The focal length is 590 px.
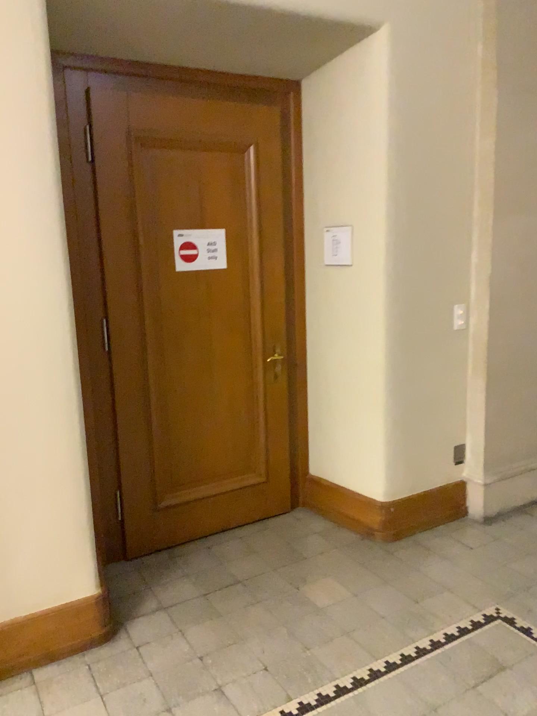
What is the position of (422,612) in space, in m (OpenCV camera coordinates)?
(0.69, 1.17, 2.64)

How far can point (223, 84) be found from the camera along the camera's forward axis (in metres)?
3.11

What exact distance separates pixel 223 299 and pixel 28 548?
1.58 m

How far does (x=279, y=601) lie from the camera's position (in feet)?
9.09

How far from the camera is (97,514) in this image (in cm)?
308

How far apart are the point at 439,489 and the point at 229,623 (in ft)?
4.98

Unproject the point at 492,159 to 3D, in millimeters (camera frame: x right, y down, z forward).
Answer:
(1227, -1040, 3232)

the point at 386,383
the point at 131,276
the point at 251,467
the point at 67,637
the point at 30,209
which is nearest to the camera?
the point at 30,209

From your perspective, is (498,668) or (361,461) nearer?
(498,668)

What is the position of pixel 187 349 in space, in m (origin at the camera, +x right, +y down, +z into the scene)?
(-0.43, 0.00, 3.21)

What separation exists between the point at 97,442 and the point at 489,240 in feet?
7.79

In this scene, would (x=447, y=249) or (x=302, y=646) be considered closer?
(x=302, y=646)

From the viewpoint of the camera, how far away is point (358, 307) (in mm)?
3219

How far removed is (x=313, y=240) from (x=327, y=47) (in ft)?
3.27

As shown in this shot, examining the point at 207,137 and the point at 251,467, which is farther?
the point at 251,467

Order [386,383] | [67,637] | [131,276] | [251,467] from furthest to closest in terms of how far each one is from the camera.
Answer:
[251,467]
[386,383]
[131,276]
[67,637]

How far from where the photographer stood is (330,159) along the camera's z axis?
3.26 m

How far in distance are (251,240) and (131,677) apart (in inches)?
86.1

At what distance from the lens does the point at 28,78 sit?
2170mm

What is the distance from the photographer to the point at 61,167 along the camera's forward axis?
2.31 meters

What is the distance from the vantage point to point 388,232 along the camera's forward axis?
10.1 feet

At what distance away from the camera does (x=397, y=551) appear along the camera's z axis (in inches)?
126

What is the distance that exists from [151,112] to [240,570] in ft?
7.71
